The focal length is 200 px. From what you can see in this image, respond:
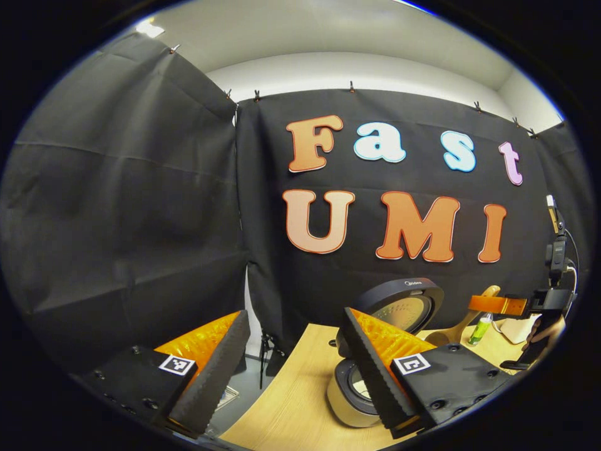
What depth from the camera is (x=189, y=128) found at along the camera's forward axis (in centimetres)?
61.2

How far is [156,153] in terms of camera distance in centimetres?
46.9

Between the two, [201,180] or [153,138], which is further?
[201,180]

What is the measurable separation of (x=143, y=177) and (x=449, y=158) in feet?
3.77

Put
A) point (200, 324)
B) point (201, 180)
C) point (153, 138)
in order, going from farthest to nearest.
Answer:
1. point (201, 180)
2. point (200, 324)
3. point (153, 138)

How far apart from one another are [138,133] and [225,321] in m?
0.62

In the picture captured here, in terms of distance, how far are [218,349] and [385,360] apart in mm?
92

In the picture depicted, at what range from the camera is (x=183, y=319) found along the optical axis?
0.53m

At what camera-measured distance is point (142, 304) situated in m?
0.38

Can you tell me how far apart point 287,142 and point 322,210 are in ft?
1.38

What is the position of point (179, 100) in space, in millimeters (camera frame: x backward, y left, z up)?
(-522, 457, 549)

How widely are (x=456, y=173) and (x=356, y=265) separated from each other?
25.75 inches

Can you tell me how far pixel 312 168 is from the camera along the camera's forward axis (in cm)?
87.5

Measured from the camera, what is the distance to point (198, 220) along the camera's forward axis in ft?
2.22

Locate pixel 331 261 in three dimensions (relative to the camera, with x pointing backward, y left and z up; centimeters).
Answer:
(-87.0, -13.8, -18.1)

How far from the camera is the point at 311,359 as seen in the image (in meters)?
0.55

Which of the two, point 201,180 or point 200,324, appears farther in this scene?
point 201,180

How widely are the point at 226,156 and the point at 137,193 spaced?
0.55 meters

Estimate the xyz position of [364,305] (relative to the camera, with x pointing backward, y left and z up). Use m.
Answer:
(-0.297, -0.107, -0.150)

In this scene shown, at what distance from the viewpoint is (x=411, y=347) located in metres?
0.08

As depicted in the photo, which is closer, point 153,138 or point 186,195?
point 153,138

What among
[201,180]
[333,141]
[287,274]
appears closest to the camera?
[201,180]

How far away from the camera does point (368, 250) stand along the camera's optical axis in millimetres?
806
